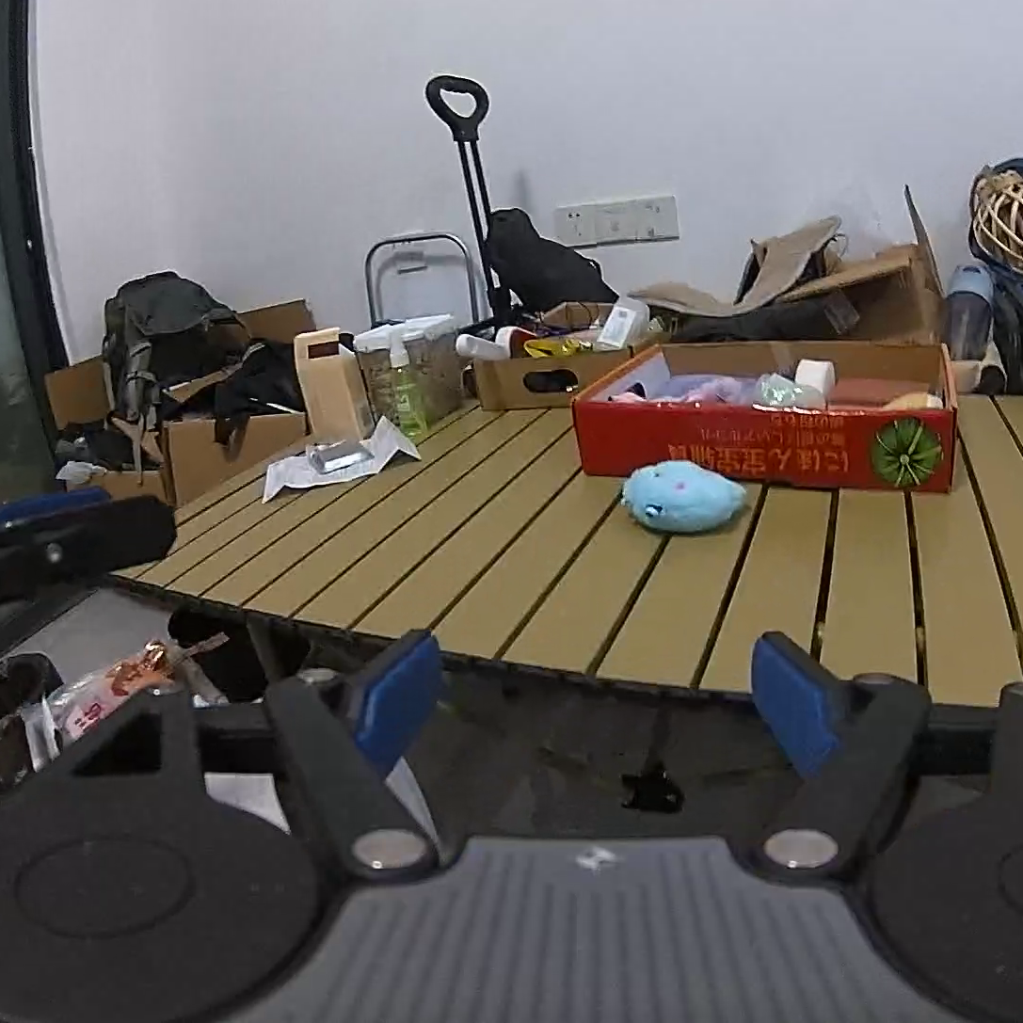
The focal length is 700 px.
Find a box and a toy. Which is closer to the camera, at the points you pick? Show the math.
Box: pixel (767, 445), depth ≈ 54.8 cm
Toy: pixel (682, 497), depth ≈ 49.6 cm
Depths: 49.6 < 54.8
Closer: toy
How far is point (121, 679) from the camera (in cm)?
65.4
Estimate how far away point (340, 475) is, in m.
0.736
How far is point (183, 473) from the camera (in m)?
1.121
